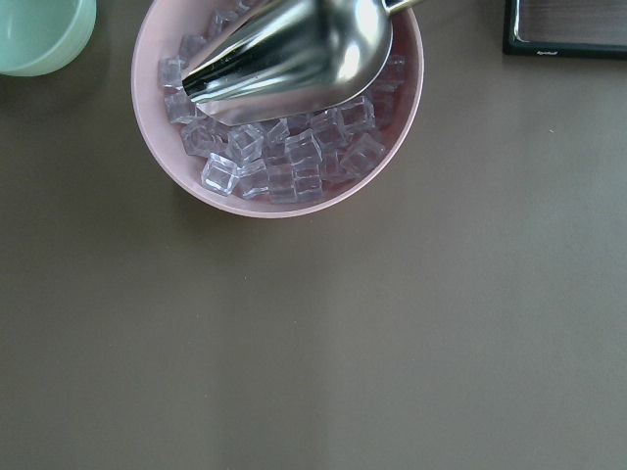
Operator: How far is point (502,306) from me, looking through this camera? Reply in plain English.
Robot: Point (502,306) sits about 0.39 m away.
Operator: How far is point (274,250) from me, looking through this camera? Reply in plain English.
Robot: Point (274,250) sits about 0.40 m away.
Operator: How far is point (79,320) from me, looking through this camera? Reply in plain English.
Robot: Point (79,320) sits about 0.41 m away.
